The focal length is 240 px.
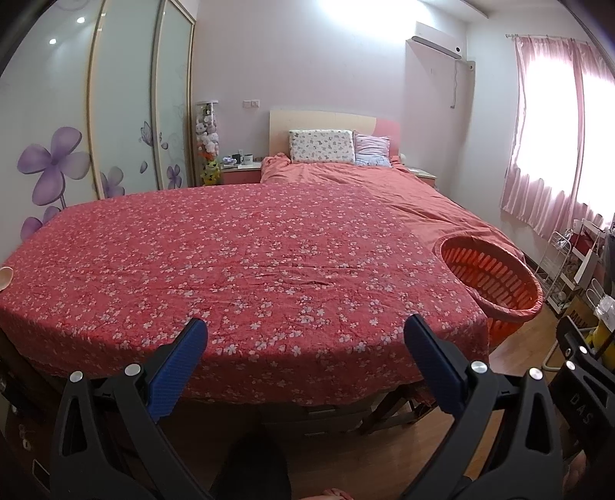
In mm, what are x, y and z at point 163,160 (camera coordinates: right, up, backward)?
(-1204, 769, -1636)

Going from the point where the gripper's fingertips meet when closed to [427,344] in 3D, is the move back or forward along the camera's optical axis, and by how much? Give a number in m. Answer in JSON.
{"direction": "back", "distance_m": 0.044}

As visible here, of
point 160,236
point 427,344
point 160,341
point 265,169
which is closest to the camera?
point 427,344

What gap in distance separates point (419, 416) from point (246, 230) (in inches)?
36.06

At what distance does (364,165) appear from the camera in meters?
2.294

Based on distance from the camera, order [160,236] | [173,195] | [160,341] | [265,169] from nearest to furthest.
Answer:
[160,341]
[160,236]
[173,195]
[265,169]

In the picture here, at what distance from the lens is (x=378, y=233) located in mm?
480

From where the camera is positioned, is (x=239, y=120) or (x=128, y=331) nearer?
(x=128, y=331)

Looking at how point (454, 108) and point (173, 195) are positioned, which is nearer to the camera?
point (173, 195)

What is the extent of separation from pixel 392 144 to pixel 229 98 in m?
1.933

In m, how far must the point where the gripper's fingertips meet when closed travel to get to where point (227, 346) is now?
0.142

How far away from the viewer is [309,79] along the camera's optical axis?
2089 millimetres

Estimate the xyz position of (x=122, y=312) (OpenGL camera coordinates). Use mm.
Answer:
(-237, -79, -230)

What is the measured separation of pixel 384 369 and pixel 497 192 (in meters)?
3.047

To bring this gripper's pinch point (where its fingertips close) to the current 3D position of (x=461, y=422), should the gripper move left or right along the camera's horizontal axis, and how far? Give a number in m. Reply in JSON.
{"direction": "right", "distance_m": 0.043}

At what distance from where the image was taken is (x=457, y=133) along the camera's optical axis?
8.404ft

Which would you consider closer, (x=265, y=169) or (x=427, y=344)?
(x=427, y=344)

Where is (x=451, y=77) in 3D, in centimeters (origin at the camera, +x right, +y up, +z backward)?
(198.3, 237.5, -211.7)

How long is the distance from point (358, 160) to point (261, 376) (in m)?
2.438

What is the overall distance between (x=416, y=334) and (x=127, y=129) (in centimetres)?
173.5

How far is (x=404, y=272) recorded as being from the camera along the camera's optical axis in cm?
36.9

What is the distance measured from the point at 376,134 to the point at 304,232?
2.487 metres

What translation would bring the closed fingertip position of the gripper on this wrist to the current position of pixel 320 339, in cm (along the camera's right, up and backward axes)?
(1.5, -6.2, -11.7)

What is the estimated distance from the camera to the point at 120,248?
357 mm

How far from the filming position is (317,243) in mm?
424

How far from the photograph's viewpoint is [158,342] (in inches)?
8.16

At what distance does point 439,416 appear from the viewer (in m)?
0.717
